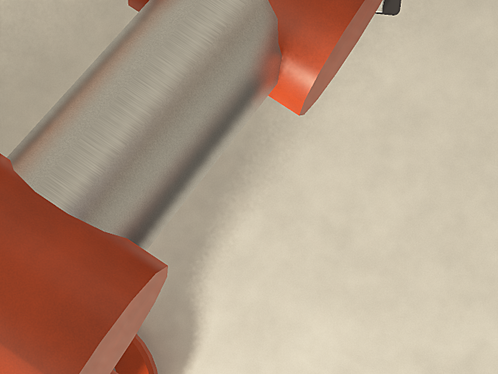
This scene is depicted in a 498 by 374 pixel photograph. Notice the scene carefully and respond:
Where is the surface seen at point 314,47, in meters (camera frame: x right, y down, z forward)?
(0.034, -0.073, 0.613)

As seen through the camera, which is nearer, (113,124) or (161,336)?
(113,124)

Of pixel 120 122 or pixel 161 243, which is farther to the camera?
pixel 161 243

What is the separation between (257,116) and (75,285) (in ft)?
1.844

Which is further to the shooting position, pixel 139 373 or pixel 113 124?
pixel 139 373

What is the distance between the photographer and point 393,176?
1042 mm

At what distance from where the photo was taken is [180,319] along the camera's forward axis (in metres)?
1.034

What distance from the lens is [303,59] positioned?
61.7cm

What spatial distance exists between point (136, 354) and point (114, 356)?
42.8 cm

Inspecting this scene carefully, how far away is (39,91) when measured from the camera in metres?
1.062

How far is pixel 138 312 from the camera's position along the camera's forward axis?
55.5cm

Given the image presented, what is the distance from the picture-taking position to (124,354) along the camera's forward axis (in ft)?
3.270

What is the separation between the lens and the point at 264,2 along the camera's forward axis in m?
0.612

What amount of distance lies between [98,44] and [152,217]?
52.8 cm

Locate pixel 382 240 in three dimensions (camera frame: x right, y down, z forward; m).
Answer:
(0.118, 0.047, 1.036)

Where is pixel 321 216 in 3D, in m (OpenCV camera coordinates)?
(0.065, 0.027, 1.040)

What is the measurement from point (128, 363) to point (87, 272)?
499 millimetres

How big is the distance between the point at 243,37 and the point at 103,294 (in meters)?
0.166

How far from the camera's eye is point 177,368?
40.50 inches

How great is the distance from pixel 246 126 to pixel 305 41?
0.440 metres

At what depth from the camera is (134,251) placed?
541 millimetres
